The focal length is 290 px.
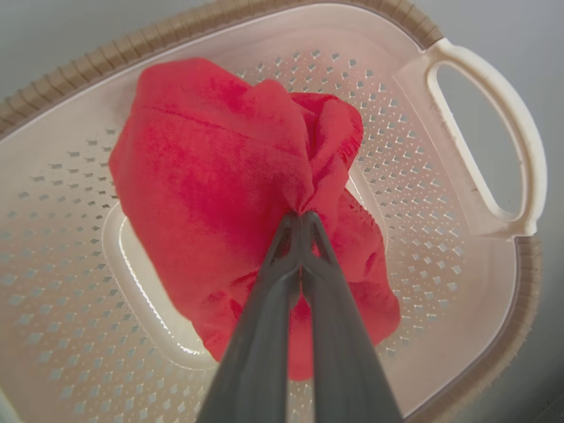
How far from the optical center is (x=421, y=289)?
23.7cm

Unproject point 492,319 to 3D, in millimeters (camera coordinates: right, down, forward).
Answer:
(134, 69, 172)

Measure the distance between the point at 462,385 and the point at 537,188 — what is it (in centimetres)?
11.9

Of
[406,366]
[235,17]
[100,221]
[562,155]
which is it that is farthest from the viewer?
[562,155]

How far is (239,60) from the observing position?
6.57 inches

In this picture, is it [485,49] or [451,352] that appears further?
[485,49]

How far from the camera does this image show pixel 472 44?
296 millimetres

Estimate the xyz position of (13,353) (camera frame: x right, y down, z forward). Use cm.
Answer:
(-14.1, 7.5, 15.9)

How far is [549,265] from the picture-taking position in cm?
31.0

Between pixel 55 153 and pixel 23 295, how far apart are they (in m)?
0.09

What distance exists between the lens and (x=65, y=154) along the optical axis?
0.17 m

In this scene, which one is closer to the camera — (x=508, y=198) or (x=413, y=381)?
(x=413, y=381)

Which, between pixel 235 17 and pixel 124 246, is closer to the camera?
pixel 235 17

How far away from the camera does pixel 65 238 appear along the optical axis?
213mm

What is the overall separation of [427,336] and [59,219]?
10.50 inches

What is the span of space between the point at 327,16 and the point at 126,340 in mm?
266

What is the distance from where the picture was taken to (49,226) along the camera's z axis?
0.20 m

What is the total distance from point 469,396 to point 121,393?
8.60 inches

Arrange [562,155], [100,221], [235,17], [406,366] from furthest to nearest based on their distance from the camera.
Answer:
[562,155], [100,221], [406,366], [235,17]

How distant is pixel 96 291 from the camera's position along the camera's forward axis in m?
0.23

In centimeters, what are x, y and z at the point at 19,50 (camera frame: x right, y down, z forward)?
(-16.4, -10.1, 18.2)

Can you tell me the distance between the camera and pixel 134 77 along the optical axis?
0.15 m

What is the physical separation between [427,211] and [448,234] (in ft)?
0.09
